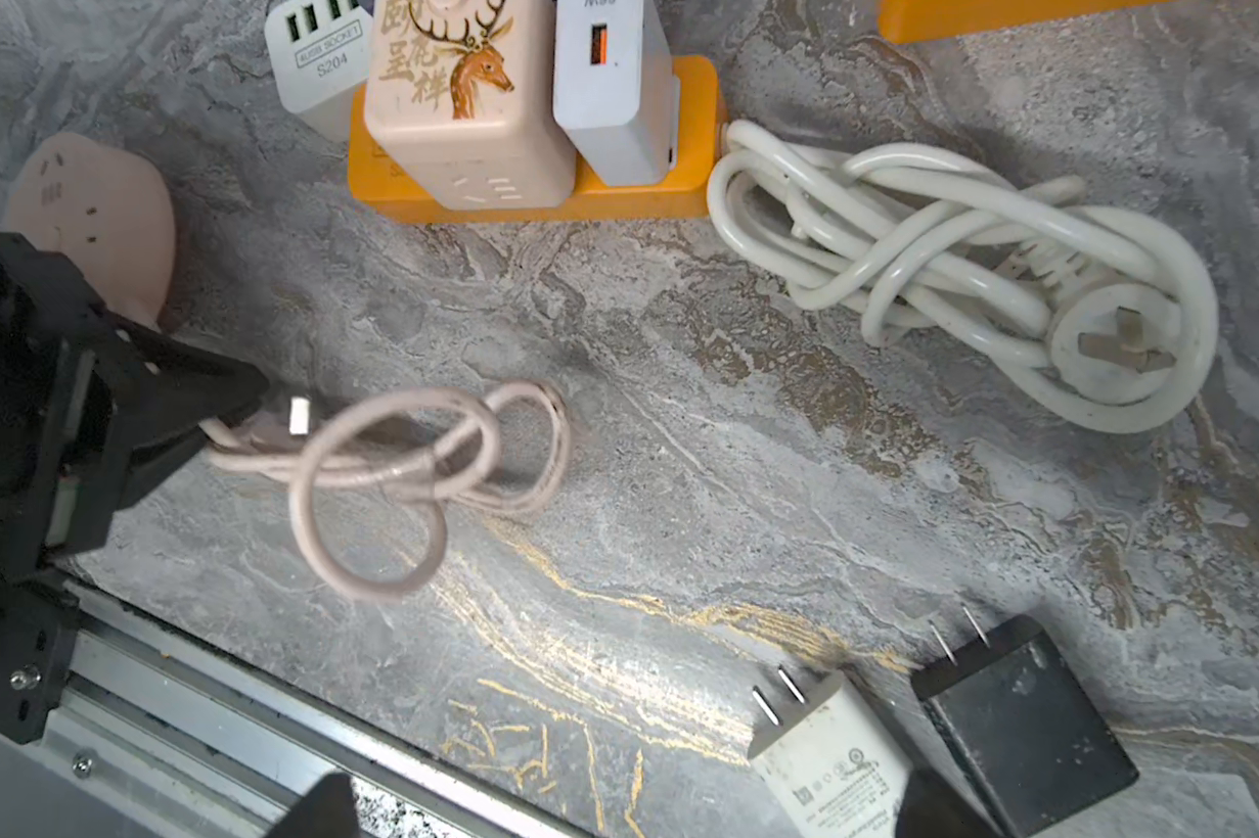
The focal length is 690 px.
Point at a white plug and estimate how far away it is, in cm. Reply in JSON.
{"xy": [613, 54], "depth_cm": 21.7}
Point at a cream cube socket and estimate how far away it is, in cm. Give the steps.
Position in the image: (462, 41)
Edge pixels: (365, 99), (553, 78)
Span in pixels = √((553 - 365)² + (99 - 78)²) = 189 px
Physical span ≈ 6.1 cm
Distance from the camera = focal length · physical span / span in pixels = 690 · 6.1 / 189 = 22.3 cm
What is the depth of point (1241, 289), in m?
0.245
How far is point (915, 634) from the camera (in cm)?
26.4
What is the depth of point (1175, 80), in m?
0.255
